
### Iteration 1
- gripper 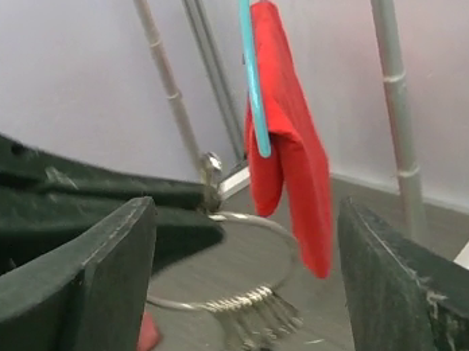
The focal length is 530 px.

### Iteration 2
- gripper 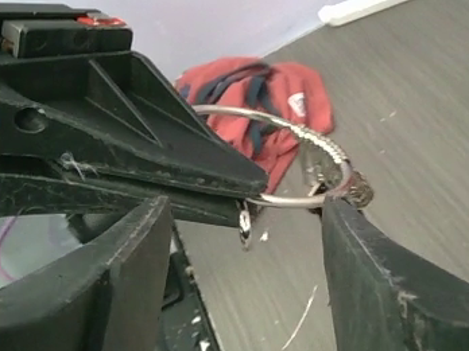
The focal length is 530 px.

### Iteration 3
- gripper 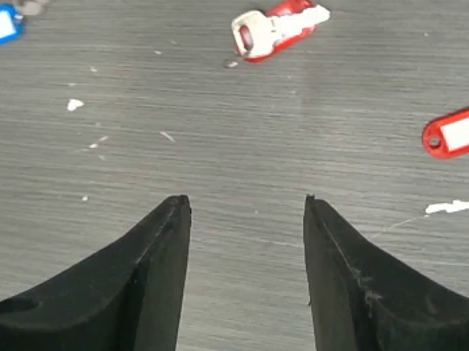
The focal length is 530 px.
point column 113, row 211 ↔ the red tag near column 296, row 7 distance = 17.4 cm.
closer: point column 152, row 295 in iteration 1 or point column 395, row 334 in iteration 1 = Point column 395, row 334 in iteration 1.
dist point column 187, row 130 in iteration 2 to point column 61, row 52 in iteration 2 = 5.3 cm.
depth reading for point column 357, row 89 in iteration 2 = 76.3 cm.
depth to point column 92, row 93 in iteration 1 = 95.9 cm.
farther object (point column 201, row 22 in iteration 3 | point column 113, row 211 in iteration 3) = Point column 113, row 211 in iteration 3.
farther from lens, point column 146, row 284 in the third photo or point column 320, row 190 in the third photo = Point column 320, row 190 in the third photo.
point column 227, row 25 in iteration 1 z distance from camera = 104.0 cm.
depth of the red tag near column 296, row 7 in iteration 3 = 27.5 cm.
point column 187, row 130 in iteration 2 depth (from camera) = 20.3 cm.
